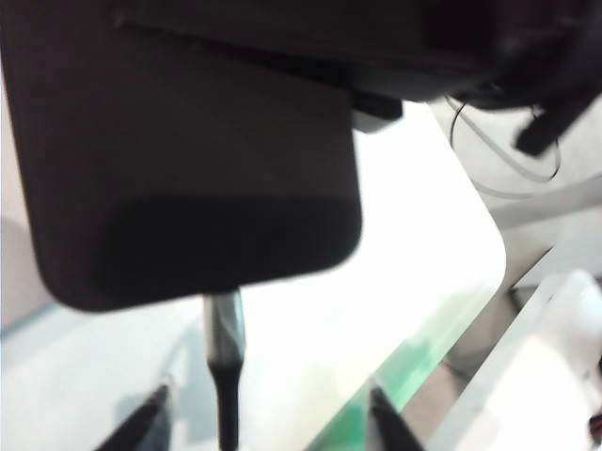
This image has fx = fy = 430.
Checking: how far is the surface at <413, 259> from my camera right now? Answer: 14.1 inches
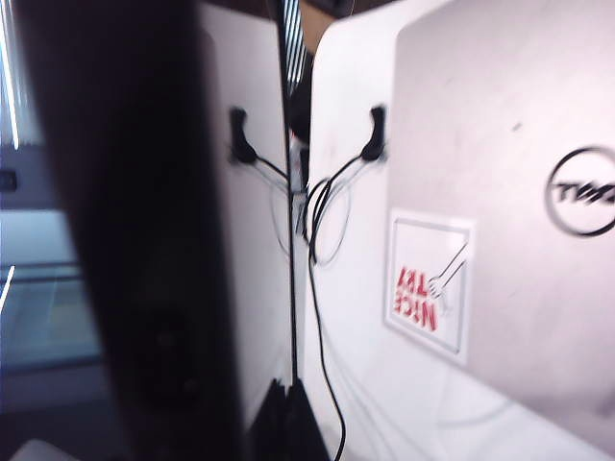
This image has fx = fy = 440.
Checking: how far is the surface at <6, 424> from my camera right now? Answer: 82.7 inches
